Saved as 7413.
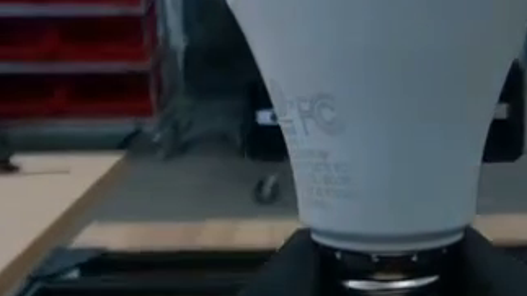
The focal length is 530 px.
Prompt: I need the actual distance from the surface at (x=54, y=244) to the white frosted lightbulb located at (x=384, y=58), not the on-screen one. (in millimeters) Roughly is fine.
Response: Going straight from the surface at (x=54, y=244) to the white frosted lightbulb located at (x=384, y=58) covers 688 millimetres.

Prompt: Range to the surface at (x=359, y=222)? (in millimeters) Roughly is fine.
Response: In this image, the depth of the surface at (x=359, y=222) is roughly 88 millimetres.

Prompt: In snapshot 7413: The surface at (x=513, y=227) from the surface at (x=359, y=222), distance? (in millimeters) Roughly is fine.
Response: Straight-line distance, the surface at (x=513, y=227) to the surface at (x=359, y=222): 608 millimetres.

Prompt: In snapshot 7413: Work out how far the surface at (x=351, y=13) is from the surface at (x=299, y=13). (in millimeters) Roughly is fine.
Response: The direct distance between the surface at (x=351, y=13) and the surface at (x=299, y=13) works out to 8 millimetres.

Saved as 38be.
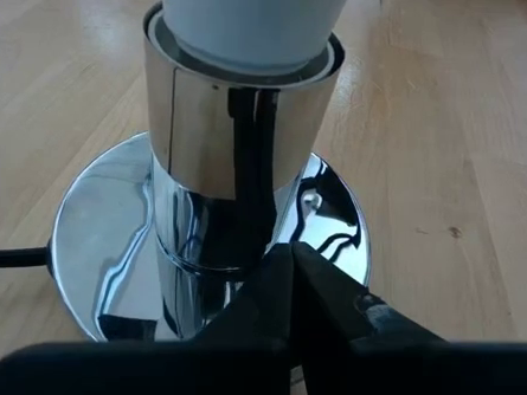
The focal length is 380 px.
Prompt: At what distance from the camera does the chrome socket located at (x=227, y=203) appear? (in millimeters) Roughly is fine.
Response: The depth of the chrome socket located at (x=227, y=203) is 95 millimetres.

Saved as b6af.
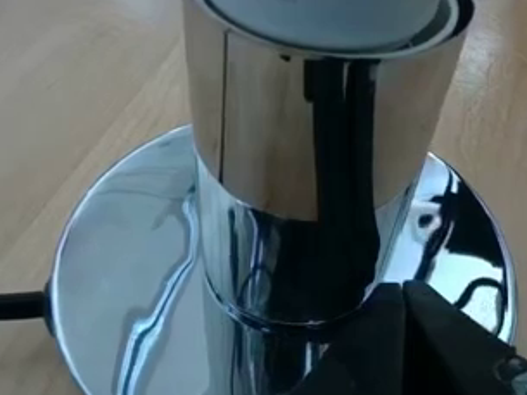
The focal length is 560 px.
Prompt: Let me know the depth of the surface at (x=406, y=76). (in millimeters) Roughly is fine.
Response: The camera depth at the surface at (x=406, y=76) is 72 millimetres.

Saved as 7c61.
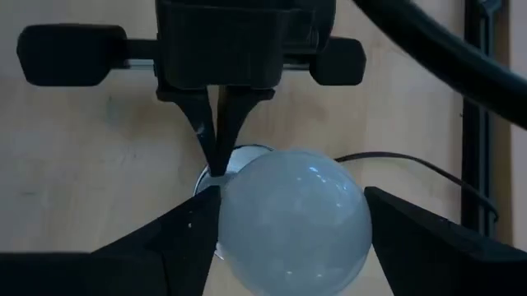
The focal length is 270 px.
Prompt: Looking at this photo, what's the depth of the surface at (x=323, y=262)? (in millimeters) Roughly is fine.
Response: The surface at (x=323, y=262) lies at roughly 91 millimetres from the camera.

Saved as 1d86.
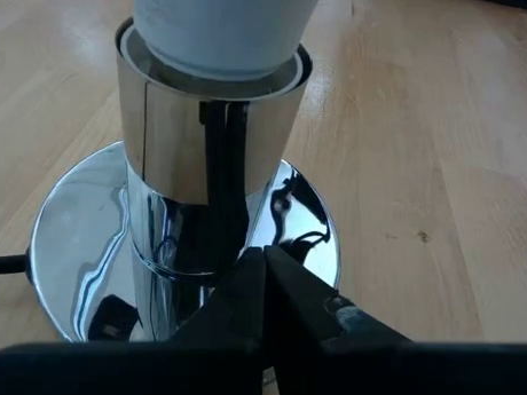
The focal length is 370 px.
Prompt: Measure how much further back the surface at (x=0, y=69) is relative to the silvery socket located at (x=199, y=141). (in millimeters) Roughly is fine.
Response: In this image, the surface at (x=0, y=69) is behind the silvery socket located at (x=199, y=141) by roughly 127 millimetres.

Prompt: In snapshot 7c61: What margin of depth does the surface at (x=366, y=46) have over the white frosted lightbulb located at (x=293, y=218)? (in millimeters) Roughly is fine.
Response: The surface at (x=366, y=46) sits deeper in the scene than the white frosted lightbulb located at (x=293, y=218), by 186 millimetres.

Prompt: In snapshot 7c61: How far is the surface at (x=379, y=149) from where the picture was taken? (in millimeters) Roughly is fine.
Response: The surface at (x=379, y=149) appears at a camera distance of 265 millimetres.

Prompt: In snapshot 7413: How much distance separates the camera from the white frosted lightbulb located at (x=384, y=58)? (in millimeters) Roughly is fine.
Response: From the lens, the white frosted lightbulb located at (x=384, y=58) is about 79 millimetres away.

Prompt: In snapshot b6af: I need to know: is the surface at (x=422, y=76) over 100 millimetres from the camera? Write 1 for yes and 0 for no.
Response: 0

